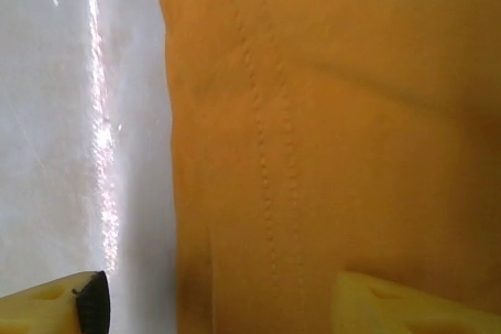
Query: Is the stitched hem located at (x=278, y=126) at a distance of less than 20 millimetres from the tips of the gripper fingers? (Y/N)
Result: N
